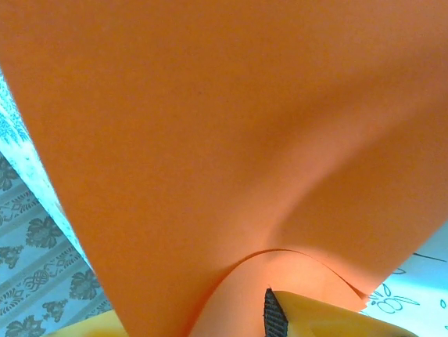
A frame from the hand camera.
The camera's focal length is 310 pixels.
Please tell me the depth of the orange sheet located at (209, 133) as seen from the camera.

0.057 m

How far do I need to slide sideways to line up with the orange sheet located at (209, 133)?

left by 0.003 m

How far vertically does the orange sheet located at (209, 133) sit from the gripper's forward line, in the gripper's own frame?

up by 0.057 m

